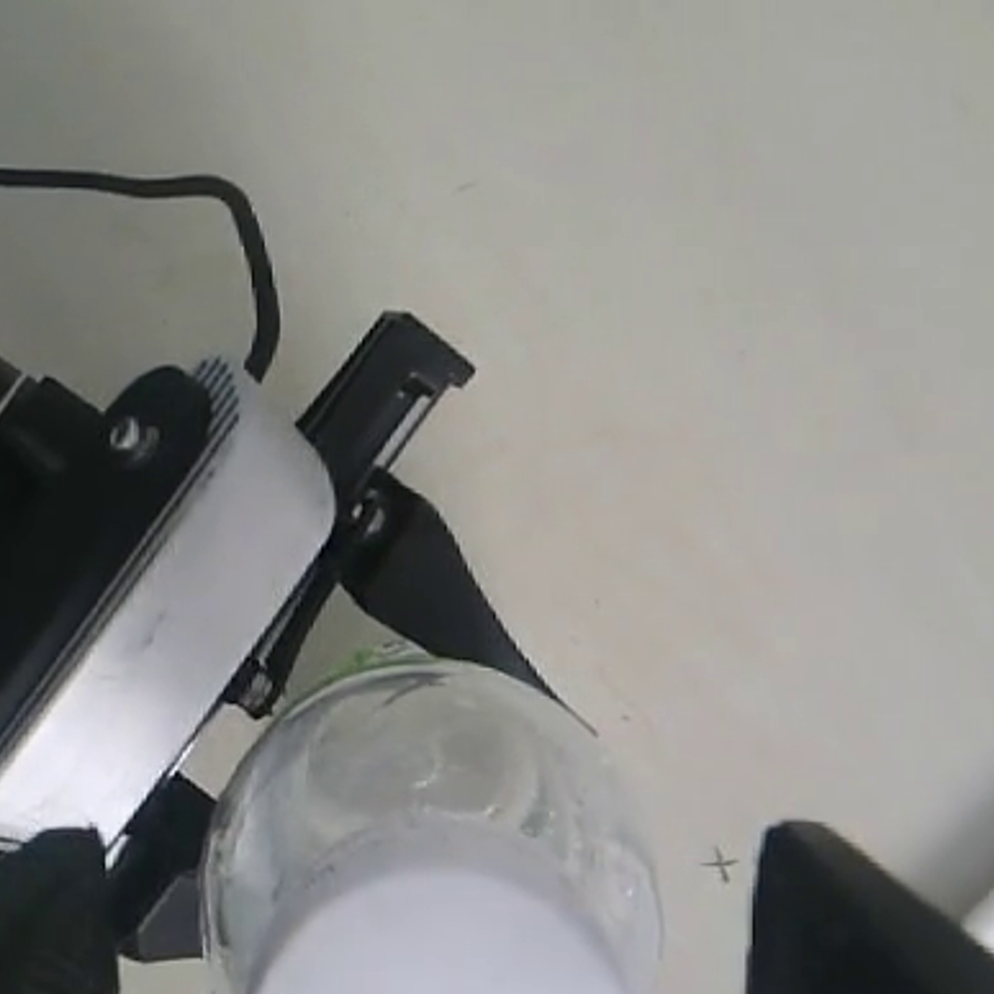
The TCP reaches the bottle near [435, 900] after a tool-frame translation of 0.0 cm to the left, 0.1 cm up and 0.3 cm forward.
